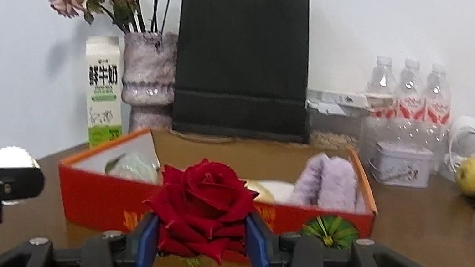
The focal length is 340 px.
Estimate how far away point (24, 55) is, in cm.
92.9
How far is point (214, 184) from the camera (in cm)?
14.7
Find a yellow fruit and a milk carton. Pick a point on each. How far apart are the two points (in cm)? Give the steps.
Yellow fruit: pixel (473, 168), depth ≈ 44.0 cm
Milk carton: pixel (103, 79), depth ≈ 66.3 cm
Difference across the image ≈ 68.4 cm
Depth difference = 66.3 - 44.0 = 22.3 cm
Straight-line distance = √(difference across the image² + depth difference²) = √(68.4² + 22.3²) = 71.9 cm
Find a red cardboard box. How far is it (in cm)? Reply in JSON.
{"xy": [98, 201], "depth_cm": 34.5}
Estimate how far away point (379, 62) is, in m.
0.599
